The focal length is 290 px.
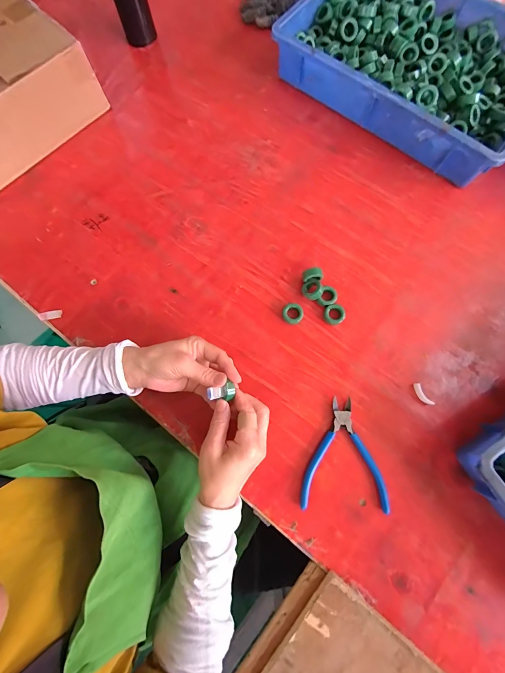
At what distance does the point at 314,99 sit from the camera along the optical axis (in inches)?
21.54

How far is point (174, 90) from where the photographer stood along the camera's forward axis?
1.849 ft

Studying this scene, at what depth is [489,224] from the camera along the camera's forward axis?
477 mm

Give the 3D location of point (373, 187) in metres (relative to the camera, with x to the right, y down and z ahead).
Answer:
(0.206, -0.254, 0.502)

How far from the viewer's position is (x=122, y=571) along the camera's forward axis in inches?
11.27

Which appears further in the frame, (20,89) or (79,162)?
(79,162)

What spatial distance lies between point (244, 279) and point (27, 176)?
436 mm

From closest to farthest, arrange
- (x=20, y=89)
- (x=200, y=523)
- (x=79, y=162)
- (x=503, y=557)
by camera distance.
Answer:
(x=200, y=523), (x=503, y=557), (x=20, y=89), (x=79, y=162)

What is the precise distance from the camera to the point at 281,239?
0.481 meters

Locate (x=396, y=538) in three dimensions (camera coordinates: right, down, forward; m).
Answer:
(0.185, 0.260, 0.377)

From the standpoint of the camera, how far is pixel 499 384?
43.0 centimetres

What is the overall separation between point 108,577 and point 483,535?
1.461 ft

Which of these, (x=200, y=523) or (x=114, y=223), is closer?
(x=200, y=523)

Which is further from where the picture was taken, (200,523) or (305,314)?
(305,314)

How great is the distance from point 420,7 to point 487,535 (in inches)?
33.33

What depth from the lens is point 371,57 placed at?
1.603ft

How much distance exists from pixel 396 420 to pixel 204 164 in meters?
0.523

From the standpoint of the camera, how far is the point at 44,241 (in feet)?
1.608

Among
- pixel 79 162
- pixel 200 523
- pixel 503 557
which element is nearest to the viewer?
pixel 200 523

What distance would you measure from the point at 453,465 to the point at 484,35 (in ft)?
2.367

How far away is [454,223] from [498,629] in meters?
0.550

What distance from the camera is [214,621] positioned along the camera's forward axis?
32.3cm

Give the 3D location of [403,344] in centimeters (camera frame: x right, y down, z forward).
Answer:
(22.4, 1.2, 43.5)
